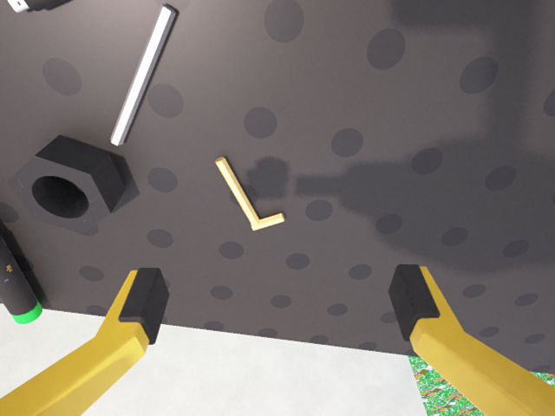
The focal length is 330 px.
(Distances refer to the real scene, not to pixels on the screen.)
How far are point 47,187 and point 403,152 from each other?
17.5 centimetres

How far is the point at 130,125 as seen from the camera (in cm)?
15.1

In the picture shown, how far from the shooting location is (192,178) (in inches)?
6.65

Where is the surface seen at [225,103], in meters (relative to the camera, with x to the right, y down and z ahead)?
(-0.023, -0.046, 0.145)

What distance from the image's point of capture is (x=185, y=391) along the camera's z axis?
51.7 cm

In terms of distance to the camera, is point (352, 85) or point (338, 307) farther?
point (338, 307)

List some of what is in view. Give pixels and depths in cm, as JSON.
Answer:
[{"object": "hex key", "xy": [244, 198], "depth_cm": 17.2}, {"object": "marker", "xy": [16, 289], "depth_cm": 20.4}]

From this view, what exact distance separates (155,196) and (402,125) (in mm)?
130

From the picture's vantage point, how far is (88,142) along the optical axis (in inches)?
6.15

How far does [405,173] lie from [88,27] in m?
0.154

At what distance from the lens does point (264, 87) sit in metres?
0.141

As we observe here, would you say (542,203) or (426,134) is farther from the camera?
(542,203)

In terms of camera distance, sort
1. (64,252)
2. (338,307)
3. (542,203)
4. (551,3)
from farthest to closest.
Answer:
1. (338,307)
2. (64,252)
3. (542,203)
4. (551,3)

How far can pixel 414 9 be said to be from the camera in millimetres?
123

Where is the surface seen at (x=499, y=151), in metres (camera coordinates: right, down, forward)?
(0.109, -0.028, 0.161)

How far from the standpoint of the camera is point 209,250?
0.201 meters

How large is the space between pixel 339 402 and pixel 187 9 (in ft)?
2.024

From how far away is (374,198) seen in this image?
0.178 m
